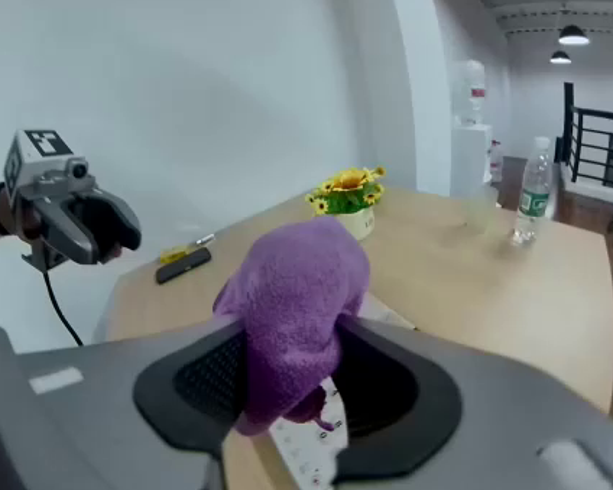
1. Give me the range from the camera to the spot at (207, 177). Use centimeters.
70.4
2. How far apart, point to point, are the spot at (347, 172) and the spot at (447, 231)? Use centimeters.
29.6
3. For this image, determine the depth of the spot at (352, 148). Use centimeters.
104.9
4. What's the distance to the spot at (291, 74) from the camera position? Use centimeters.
73.1
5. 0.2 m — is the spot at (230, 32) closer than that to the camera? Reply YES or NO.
NO
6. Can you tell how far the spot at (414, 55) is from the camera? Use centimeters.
75.4
